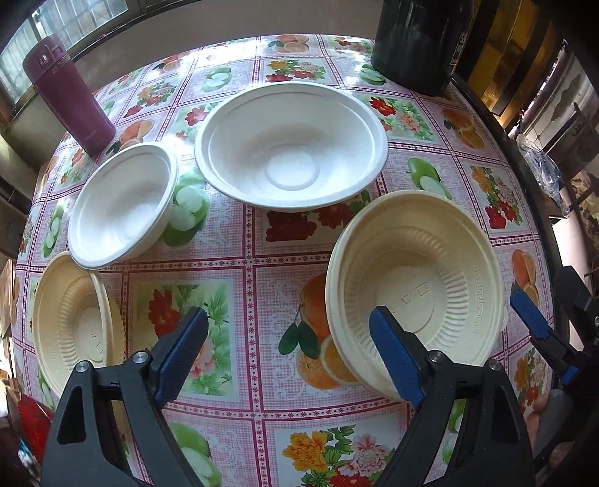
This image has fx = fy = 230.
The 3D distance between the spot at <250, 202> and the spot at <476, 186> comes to 0.264 meters.
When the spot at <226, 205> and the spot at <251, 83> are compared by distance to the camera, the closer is the spot at <226, 205>.
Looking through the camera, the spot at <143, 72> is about 0.322 meters away.
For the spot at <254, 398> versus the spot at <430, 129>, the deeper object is the spot at <430, 129>.
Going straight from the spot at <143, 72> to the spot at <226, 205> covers 0.450 meters.
